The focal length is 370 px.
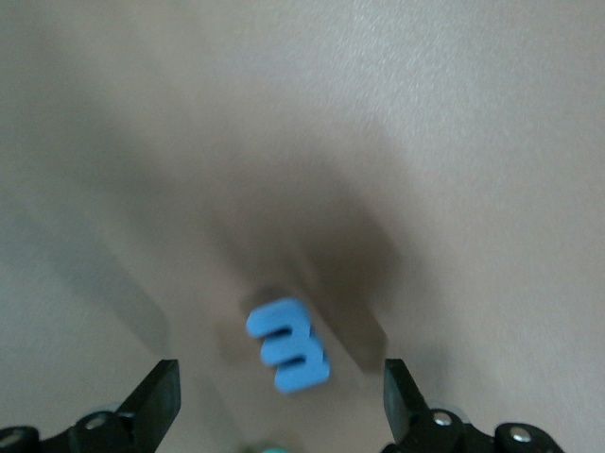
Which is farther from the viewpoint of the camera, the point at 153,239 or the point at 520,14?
the point at 153,239

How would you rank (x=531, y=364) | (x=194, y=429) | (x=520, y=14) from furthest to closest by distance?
1. (x=194, y=429)
2. (x=531, y=364)
3. (x=520, y=14)

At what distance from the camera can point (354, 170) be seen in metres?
0.130

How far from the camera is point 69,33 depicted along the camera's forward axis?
4.99 inches

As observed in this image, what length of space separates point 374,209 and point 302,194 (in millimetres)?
27

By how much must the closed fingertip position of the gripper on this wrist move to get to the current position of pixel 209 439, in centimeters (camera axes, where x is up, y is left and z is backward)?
(-3.2, 3.3, 0.0)

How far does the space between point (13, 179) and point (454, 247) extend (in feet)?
0.560

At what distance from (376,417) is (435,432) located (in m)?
0.060

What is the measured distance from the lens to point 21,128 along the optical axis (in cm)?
13.6

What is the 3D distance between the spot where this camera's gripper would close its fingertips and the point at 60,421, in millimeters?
107

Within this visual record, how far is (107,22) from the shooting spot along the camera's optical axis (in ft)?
0.410

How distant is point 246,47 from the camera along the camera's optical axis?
12.3cm

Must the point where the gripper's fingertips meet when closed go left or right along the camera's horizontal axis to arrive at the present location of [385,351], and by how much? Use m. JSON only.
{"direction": "right", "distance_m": 0.042}

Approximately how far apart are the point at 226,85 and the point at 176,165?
0.113ft

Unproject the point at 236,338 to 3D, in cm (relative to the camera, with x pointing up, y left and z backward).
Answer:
(-4.4, 2.8, -15.0)

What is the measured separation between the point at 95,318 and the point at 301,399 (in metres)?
0.094

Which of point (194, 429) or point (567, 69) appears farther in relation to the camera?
point (194, 429)

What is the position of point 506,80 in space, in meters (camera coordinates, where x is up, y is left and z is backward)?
(0.049, -0.066, -0.119)

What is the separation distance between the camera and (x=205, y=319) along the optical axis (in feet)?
0.491

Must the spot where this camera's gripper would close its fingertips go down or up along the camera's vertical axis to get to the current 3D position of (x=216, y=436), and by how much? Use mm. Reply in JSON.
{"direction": "down", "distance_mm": 31}

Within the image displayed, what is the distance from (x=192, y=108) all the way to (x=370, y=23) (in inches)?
2.63

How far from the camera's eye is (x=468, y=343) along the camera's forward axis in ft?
0.467

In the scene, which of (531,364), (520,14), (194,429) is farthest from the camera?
(194,429)

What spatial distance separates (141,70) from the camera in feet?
0.420

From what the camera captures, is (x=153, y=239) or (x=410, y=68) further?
(x=153, y=239)

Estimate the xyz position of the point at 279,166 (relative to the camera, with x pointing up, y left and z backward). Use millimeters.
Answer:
(23, 9, -132)

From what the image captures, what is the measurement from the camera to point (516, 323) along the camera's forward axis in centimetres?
13.9
